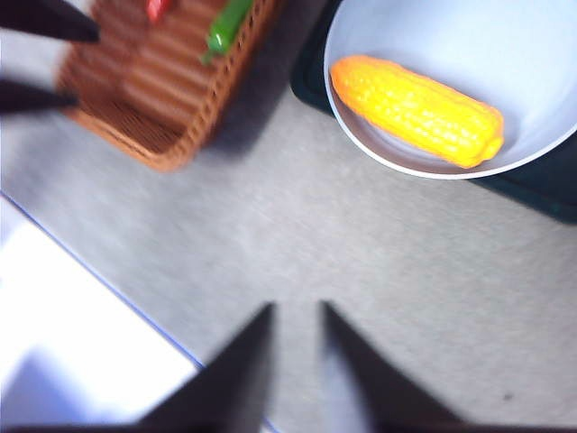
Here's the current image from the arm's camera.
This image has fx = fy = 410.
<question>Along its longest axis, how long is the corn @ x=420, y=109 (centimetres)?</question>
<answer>roughly 13.7 cm</answer>
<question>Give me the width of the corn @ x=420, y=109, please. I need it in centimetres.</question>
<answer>roughly 4.6 cm</answer>
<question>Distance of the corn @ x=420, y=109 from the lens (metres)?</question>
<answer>roughly 0.281 m</answer>
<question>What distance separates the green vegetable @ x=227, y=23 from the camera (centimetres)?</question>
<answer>roughly 35.6 cm</answer>
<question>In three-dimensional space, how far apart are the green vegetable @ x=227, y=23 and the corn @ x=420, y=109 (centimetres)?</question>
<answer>roughly 18.9 cm</answer>
